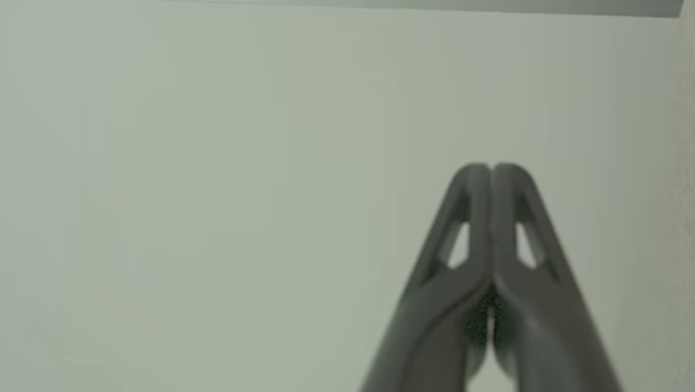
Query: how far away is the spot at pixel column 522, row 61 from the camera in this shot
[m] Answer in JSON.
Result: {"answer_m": 0.754}
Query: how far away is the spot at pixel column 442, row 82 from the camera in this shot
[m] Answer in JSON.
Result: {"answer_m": 0.780}
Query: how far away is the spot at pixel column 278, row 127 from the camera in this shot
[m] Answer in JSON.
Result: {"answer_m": 0.841}
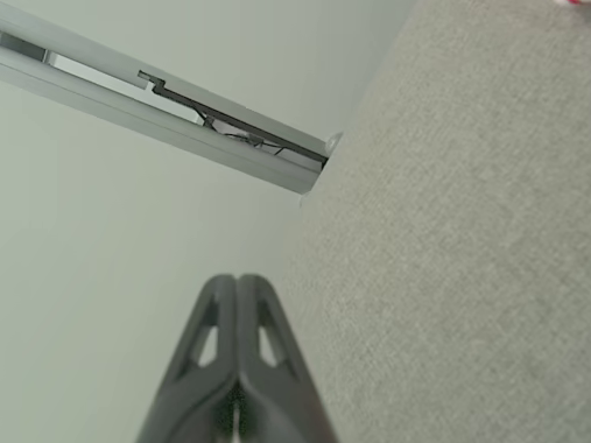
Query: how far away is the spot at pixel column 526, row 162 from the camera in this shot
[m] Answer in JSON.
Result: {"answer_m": 0.230}
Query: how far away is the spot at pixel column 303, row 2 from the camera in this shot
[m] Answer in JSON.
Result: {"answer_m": 0.740}
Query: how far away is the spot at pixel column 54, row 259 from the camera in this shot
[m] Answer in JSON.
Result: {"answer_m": 0.791}
